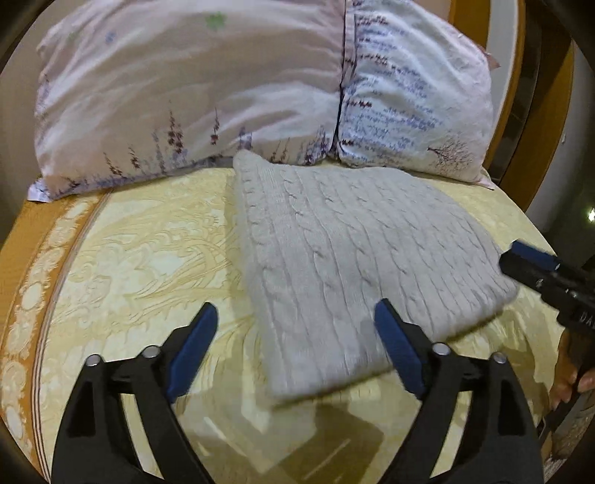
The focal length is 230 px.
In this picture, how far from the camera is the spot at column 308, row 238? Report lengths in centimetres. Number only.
14.9

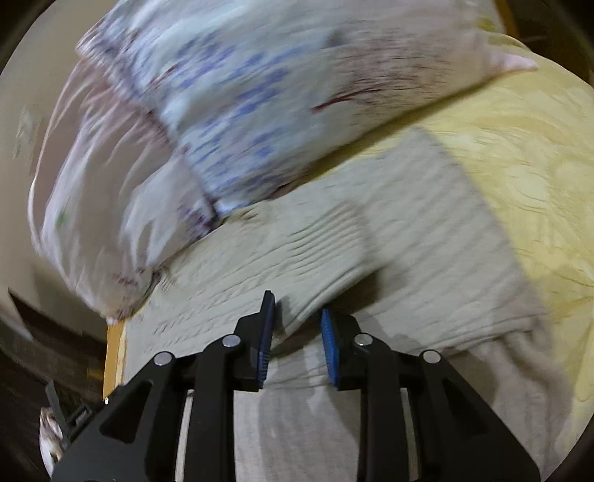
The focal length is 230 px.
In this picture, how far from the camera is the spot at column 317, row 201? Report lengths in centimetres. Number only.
18.9

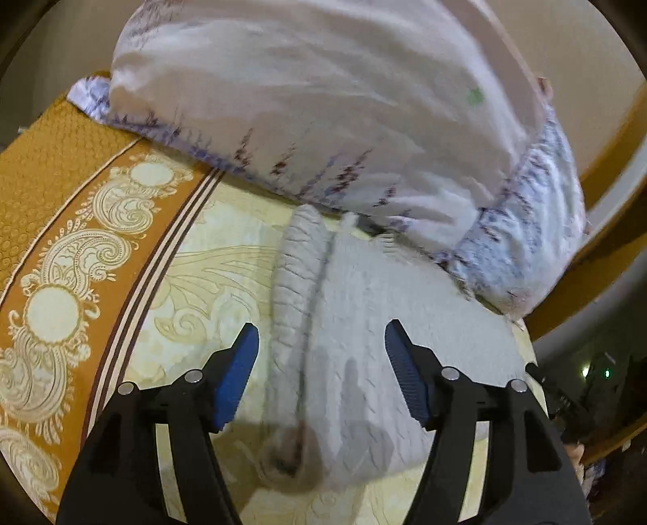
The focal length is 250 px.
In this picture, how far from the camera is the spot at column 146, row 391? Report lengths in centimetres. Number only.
6.4

